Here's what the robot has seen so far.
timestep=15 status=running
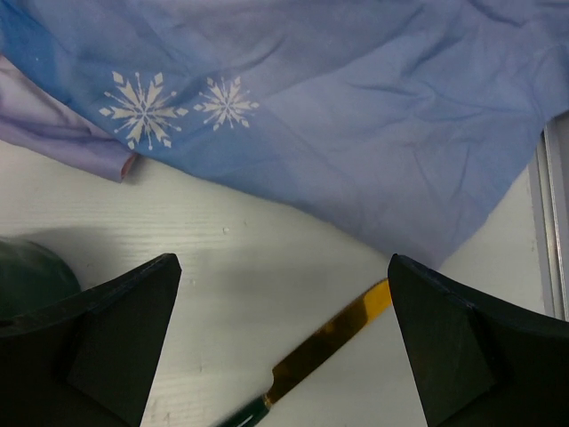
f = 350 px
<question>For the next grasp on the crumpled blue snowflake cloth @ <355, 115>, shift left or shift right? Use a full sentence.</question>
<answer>The lateral correction needed for the crumpled blue snowflake cloth @ <355, 115> is to the right.</answer>
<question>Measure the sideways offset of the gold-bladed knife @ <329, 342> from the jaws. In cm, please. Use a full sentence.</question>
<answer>The off-center distance of the gold-bladed knife @ <329, 342> from the gripper centerline is 2.8 cm to the right.</answer>
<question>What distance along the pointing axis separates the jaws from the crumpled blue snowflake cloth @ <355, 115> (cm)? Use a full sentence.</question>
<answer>Depth-wise, along the approach, the crumpled blue snowflake cloth @ <355, 115> lies in front of the fingers by 11.1 cm.</answer>
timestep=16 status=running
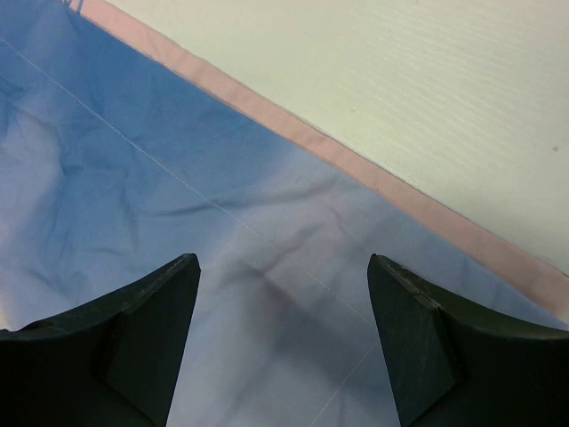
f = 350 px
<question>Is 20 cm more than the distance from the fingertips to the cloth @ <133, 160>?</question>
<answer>Yes.</answer>
